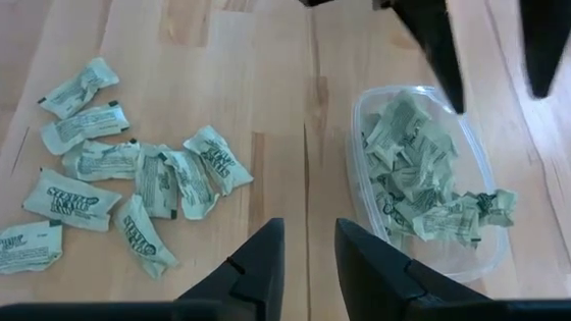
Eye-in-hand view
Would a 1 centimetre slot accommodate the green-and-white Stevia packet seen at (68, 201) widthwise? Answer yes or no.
no
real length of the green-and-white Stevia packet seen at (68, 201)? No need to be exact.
approximately 5 centimetres
